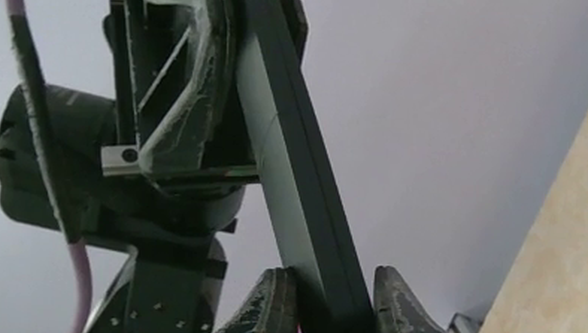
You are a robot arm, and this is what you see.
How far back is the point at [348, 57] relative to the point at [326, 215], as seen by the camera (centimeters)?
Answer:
Roughly 53.6 cm.
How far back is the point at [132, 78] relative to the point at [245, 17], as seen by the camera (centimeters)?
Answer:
Roughly 8.9 cm.
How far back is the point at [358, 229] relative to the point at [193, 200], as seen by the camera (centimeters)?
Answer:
Roughly 39.2 cm.
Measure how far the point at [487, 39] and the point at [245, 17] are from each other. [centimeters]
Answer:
Roughly 55.3 cm.
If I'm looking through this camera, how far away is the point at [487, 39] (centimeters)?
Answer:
Roughly 67.0 cm.
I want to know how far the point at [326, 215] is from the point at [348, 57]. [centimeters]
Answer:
Roughly 55.2 cm.
